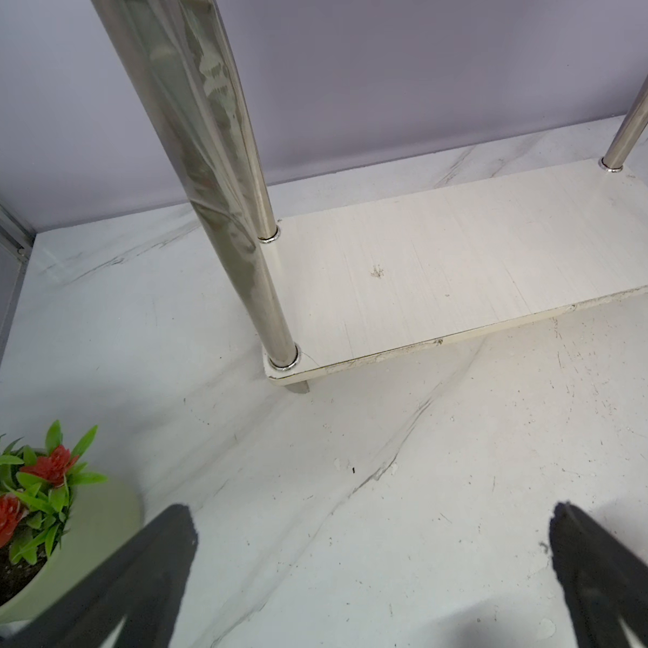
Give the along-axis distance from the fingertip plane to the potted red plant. 87 millimeters forward.
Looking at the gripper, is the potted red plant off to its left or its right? Left, no doubt.
